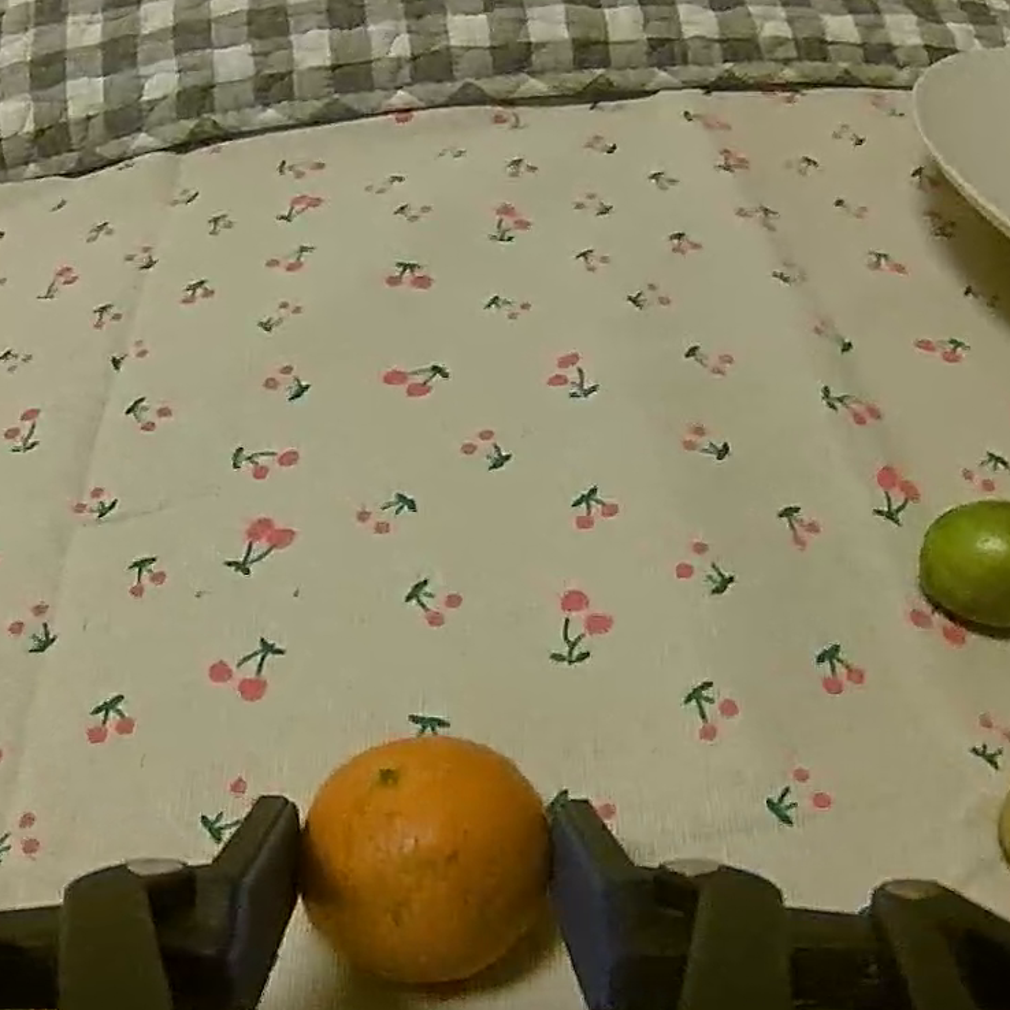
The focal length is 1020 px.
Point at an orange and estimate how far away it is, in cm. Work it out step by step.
Position in the image: (427, 832)
Edge pixels: (424, 736), (424, 983)
Size in pixels = 983 − 736 = 247 px
Actual size ≈ 3.7 cm
Distance = focal length × actual size ÷ size in pixels = 1020 × 3.7 ÷ 247 = 15.3 cm
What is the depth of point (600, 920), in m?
0.113
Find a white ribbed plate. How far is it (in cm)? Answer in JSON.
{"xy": [1005, 140], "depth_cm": 29.1}
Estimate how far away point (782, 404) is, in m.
0.243
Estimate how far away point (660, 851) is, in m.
0.175
